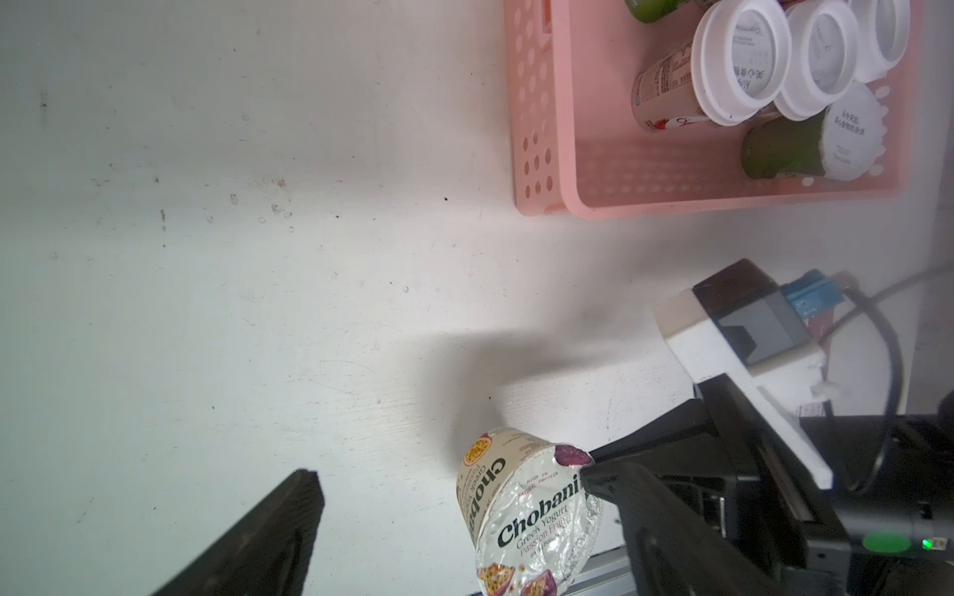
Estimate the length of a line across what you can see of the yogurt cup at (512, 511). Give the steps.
Real span ≈ 8.9 cm
Endpoints: (461, 511), (601, 511)
Apparent span = 601 - 461 = 140 px
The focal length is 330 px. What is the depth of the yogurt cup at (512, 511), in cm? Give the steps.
Distance = focal length · real span / apparent span = 330 · 8.9 / 140 = 21.0 cm
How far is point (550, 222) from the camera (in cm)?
26.6
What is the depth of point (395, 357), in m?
0.237
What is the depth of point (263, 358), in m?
0.211
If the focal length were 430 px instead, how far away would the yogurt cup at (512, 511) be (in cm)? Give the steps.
Distance = focal length · real span / apparent span = 430 · 8.9 / 140 = 27.3 cm
